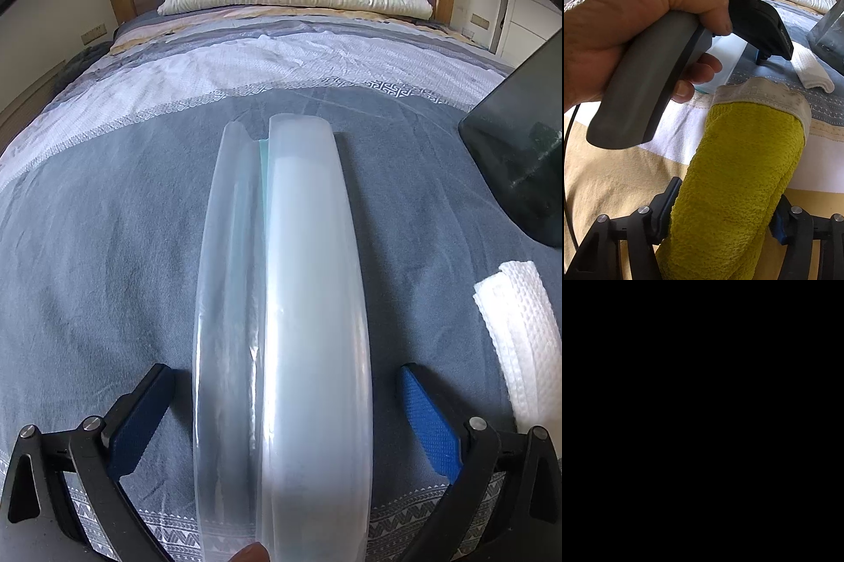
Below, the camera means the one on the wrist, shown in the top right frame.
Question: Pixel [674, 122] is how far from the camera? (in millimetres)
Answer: 139

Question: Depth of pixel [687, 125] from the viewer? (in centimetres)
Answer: 13.7

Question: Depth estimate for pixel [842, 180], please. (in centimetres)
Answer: 9.8

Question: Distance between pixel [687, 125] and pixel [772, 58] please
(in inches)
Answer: 6.2

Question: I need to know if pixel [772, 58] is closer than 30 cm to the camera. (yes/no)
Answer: yes

